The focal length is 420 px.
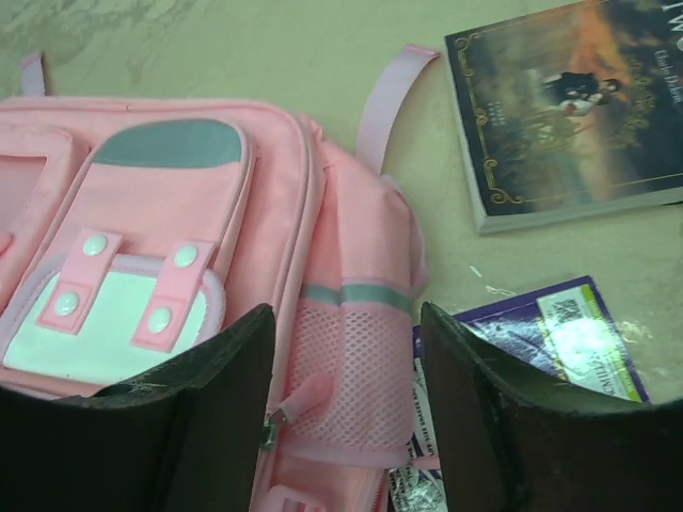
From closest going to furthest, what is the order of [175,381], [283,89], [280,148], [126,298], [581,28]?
[175,381] → [126,298] → [280,148] → [581,28] → [283,89]

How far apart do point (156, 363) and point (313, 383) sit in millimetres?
67

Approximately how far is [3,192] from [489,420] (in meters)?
0.285

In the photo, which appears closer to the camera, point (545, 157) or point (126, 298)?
point (126, 298)

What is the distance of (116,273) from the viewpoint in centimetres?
19.3

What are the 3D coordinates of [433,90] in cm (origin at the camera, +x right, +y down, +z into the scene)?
(5.9, -12.1, 29.3)

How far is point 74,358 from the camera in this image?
0.602ft

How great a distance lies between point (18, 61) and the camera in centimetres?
42.2

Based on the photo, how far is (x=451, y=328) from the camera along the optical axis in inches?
4.56

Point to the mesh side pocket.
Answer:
(352,353)

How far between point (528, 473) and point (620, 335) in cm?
19.3

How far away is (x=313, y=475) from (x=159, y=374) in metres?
0.128

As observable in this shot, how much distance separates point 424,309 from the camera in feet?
0.471

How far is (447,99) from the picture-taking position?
0.948 ft

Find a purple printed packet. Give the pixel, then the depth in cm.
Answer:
[544, 341], 22.2 cm

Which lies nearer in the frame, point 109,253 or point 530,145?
point 109,253

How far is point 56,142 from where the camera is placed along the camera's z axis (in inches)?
9.52

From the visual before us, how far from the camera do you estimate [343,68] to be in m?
0.317

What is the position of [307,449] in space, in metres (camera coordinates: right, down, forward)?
(-0.019, 0.082, 0.184)
